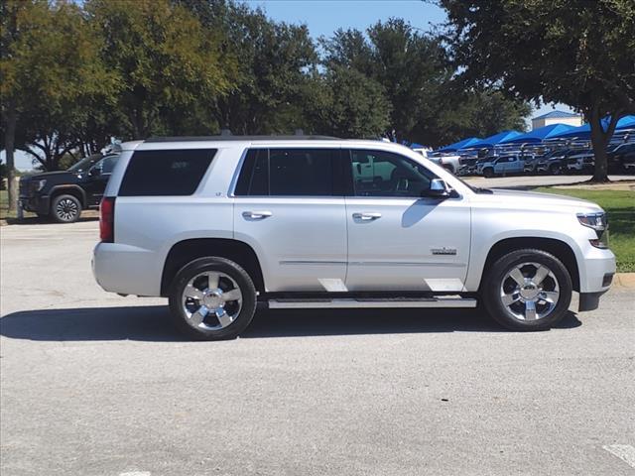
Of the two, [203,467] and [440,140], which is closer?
[203,467]

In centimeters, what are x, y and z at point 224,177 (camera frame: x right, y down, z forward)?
(-91, -60, 710)

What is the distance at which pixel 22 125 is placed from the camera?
50.8 meters

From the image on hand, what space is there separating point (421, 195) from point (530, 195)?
3.89 ft

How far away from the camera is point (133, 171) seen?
717 centimetres

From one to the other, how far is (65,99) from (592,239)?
20090 mm

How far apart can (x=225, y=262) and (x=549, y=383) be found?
3.15 metres

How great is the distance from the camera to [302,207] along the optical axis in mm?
6977

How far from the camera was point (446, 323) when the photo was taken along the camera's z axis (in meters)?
7.66

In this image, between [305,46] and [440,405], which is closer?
[440,405]

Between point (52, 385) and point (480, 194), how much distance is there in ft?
14.2

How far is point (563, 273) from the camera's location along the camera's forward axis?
22.9 feet

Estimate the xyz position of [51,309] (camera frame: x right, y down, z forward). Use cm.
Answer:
(-328, 89, 888)

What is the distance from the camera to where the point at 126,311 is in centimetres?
870

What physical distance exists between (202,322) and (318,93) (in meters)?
35.5

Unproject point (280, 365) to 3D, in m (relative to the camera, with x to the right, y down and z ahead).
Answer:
(-0.33, 1.12, 6.30)

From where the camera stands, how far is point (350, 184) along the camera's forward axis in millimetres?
7109

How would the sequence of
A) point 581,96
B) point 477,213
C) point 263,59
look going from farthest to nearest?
point 263,59 > point 581,96 > point 477,213

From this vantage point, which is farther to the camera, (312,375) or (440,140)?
(440,140)

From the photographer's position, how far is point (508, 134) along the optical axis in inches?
2111

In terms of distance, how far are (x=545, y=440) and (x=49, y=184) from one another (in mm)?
18661

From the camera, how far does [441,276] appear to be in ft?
23.0

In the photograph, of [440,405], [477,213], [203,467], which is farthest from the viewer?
[477,213]
